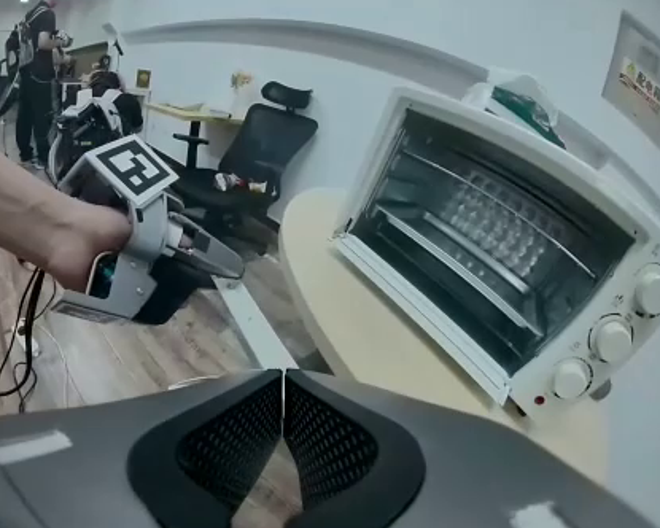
Relative to the camera, is the spot at [220, 425] nearer than the spot at [147, 204]?
yes
Give the 3D distance separating the spot at [430, 196] and the spot at [314, 274]. A rough figure will do. Reply in plain English.
Approximately 32 cm.
If I'm looking through this camera, how far away is the spot at [430, 196]? A rough figure will do. Reply in plain English.
The depth is 49 cm.
